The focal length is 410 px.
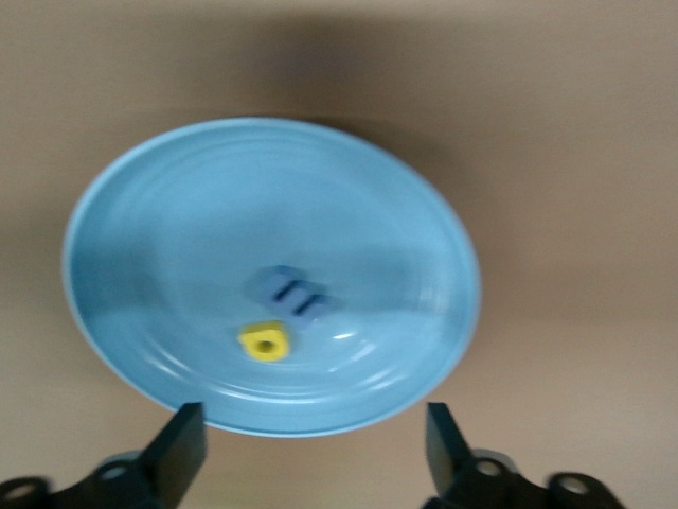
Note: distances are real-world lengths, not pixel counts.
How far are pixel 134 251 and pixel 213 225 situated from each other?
4.2cm

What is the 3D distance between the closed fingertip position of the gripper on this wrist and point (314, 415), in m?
0.10

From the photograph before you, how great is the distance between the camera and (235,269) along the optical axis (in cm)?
21.2

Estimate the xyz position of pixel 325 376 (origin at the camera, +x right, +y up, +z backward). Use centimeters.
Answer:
(-1.0, -7.2, -25.0)

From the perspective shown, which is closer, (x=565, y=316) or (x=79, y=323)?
(x=79, y=323)

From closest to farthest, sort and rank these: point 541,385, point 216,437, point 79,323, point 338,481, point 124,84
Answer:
point 124,84, point 79,323, point 541,385, point 216,437, point 338,481

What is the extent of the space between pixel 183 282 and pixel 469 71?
169mm

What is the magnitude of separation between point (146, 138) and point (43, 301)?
0.12 meters

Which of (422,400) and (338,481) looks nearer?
(422,400)

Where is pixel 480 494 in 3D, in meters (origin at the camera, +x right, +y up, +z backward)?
(0.033, -0.056, -0.096)

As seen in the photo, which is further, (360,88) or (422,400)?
(422,400)

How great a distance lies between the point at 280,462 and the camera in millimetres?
317

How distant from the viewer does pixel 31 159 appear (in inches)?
7.23

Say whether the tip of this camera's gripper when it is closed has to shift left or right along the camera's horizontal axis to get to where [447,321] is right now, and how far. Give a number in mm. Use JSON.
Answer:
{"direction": "right", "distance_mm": 66}

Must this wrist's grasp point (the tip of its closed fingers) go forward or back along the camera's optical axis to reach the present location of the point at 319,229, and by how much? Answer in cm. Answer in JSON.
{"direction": "forward", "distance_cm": 3.5}

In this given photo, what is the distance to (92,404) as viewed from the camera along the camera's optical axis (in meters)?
0.28

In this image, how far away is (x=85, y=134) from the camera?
0.583 ft

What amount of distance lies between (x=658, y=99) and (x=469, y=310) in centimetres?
12.1

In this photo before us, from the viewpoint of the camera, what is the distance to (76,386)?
0.27 meters

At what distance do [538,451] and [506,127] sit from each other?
257 millimetres

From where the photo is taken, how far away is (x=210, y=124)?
0.503 feet

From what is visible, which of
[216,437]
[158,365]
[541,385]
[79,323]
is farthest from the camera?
[216,437]

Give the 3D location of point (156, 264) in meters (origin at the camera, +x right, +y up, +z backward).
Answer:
(-0.094, -0.003, -0.207)

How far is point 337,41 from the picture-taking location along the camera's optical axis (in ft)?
0.52

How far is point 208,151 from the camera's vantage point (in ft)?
0.57

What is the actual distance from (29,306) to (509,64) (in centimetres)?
27.4

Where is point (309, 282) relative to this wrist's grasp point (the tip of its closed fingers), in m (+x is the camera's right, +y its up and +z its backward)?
(-0.007, 0.050, -0.052)
